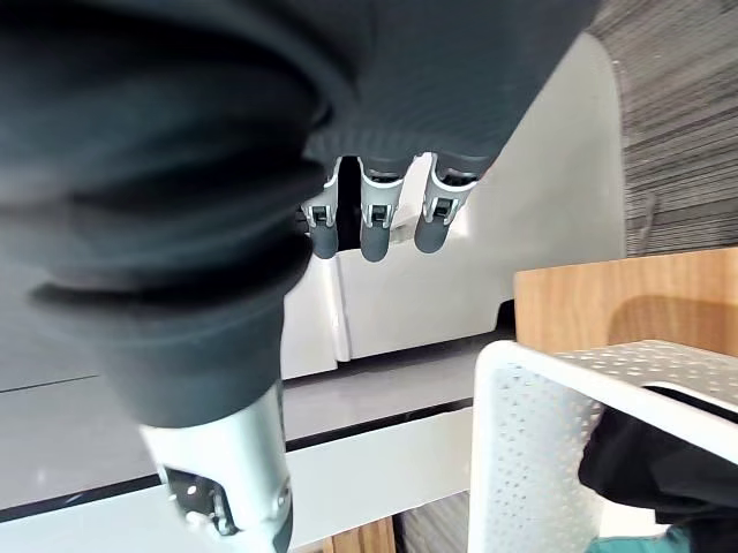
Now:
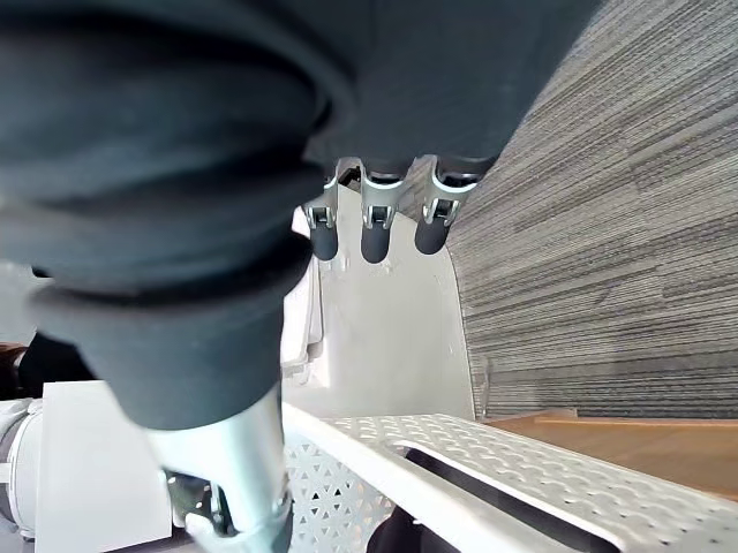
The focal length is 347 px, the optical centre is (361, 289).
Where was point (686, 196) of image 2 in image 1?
out of view
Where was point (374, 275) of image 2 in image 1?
hidden
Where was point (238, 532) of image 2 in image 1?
on the gripper
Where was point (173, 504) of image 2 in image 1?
on the gripper
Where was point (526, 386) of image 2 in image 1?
[706, 223]
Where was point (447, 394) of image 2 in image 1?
[594, 239]
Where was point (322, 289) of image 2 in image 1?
hidden
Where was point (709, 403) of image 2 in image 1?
out of view
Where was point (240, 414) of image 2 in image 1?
on the gripper
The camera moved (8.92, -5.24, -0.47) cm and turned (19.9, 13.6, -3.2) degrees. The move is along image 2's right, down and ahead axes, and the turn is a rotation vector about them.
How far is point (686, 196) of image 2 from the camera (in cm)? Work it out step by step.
In image 1: out of view, so can't triangulate
Estimated depth ≈ 45.3 cm
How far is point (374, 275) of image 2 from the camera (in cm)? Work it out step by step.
In image 1: hidden, so can't triangulate
Estimated depth ≈ 69.9 cm
